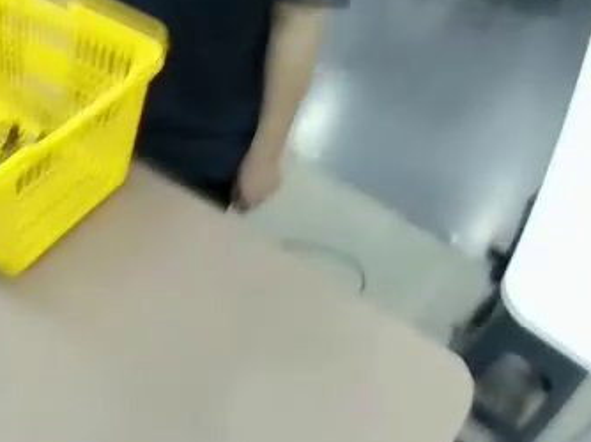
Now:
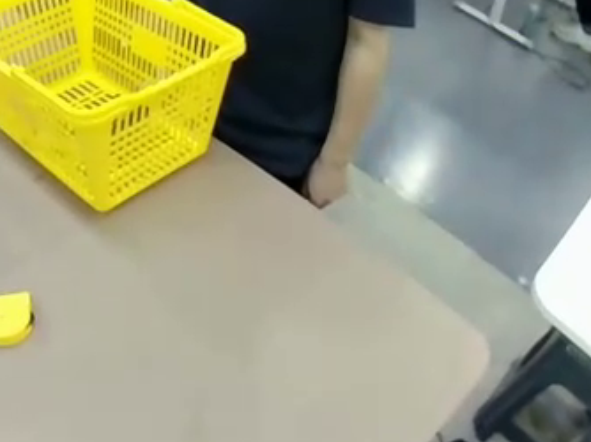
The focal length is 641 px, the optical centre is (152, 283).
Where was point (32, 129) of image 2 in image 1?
out of view
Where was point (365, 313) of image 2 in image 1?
[334, 357]
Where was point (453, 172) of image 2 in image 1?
[368, 134]
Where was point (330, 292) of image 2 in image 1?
[291, 338]
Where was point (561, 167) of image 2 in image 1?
[477, 115]
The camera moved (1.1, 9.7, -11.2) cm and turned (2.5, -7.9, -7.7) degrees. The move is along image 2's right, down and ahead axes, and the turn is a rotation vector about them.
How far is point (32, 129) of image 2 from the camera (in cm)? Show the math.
Match in image 1: out of view, so can't triangulate
Estimated depth ≈ 79.7 cm
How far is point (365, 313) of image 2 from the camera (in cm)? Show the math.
Match in image 1: (334, 357)
Lens distortion: too large to triangulate
Estimated depth ≈ 70.8 cm
